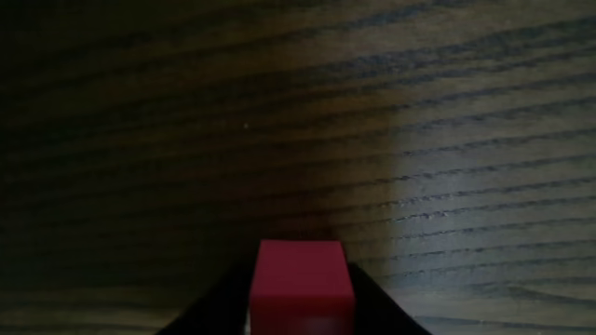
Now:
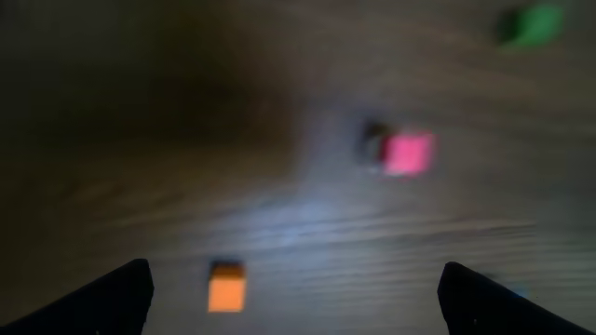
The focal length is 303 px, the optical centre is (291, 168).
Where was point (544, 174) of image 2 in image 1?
out of view
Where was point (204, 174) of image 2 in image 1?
out of view
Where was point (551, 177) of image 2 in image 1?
out of view
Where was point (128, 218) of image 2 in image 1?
out of view
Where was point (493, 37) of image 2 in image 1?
out of view
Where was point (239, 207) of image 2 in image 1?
out of view
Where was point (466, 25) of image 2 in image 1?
out of view
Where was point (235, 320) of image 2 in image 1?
out of view
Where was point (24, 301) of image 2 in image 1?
out of view
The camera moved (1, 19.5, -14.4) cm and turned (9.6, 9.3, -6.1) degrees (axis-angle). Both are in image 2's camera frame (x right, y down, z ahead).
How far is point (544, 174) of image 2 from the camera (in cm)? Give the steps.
Match in image 1: out of view, so can't triangulate
Estimated depth ≈ 28.6 cm
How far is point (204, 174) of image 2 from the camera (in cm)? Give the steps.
Match in image 1: out of view, so can't triangulate
Estimated depth ≈ 24.4 cm
